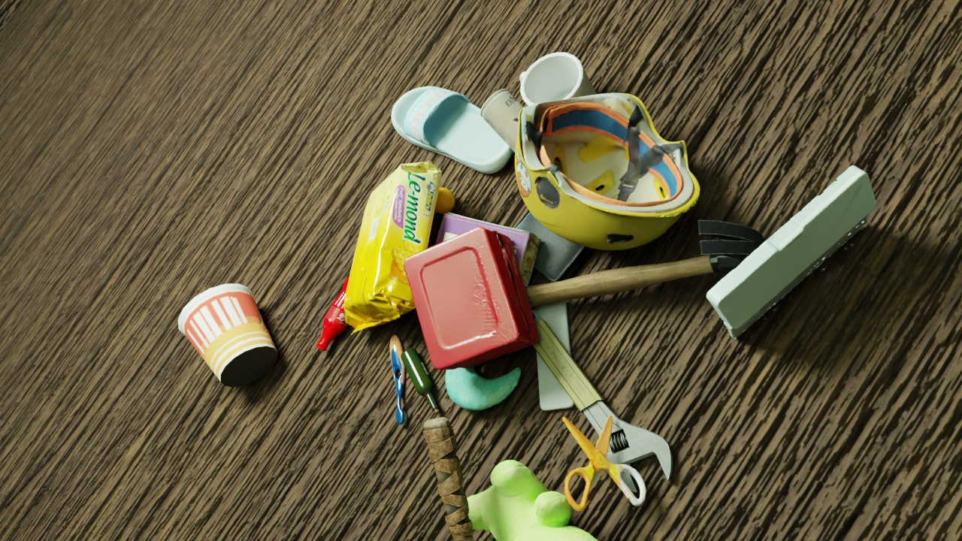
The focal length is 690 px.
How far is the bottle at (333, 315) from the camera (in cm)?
105.7
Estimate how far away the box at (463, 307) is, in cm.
87.5
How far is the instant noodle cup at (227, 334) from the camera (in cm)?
109.0
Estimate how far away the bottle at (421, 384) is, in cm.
95.6
